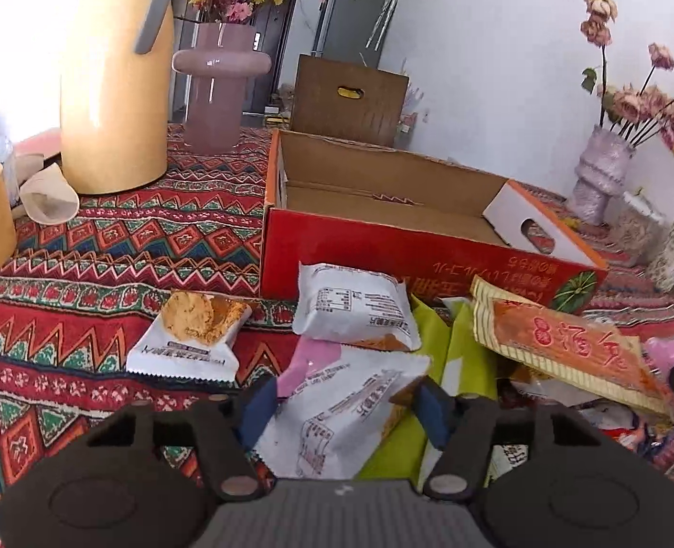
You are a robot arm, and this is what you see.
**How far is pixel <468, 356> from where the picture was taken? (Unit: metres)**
0.180 m.

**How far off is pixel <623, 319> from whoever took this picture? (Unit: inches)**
13.8 in.

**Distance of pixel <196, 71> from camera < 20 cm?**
No.

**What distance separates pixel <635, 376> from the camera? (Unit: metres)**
0.164 m.

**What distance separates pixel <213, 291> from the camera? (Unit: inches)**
9.4 in.

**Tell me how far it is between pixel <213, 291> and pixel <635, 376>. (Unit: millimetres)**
295 mm.

